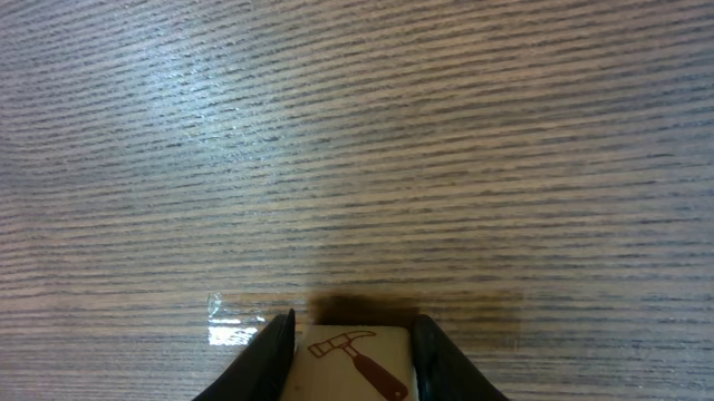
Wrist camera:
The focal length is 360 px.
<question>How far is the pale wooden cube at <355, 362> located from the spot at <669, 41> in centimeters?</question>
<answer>approx. 9.5 cm</answer>
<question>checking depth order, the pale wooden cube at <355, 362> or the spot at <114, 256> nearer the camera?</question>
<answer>the pale wooden cube at <355, 362></answer>
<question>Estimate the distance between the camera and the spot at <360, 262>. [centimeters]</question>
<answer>approx. 9.8 cm</answer>
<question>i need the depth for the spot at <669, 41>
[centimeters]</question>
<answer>approx. 7.4 cm</answer>
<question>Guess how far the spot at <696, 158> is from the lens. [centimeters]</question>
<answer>approx. 7.7 cm</answer>
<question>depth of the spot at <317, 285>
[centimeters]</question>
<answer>approx. 10.3 cm</answer>
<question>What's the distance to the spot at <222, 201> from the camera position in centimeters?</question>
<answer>approx. 10.3 cm</answer>
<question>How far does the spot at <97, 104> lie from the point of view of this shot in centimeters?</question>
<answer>approx. 10.5 cm</answer>
